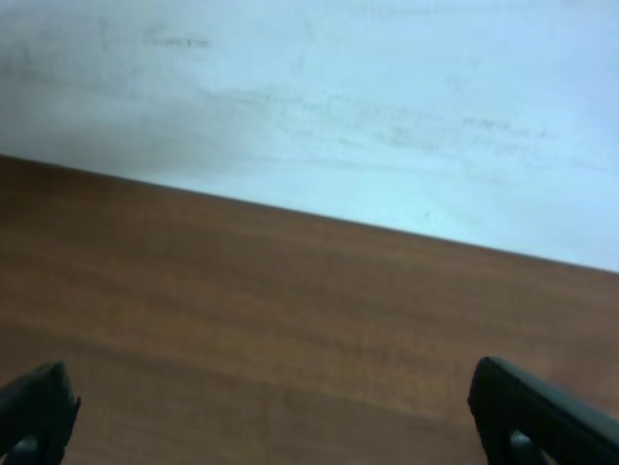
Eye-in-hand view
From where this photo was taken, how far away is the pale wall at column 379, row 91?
252 mm.

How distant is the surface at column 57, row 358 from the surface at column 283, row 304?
184 mm.

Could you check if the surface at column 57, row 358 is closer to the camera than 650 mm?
Yes.

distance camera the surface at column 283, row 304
346 mm.

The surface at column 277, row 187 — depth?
362 mm.

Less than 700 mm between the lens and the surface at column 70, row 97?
Yes.

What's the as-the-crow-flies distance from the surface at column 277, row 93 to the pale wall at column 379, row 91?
64 mm.

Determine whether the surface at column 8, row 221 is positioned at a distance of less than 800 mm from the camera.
Yes.

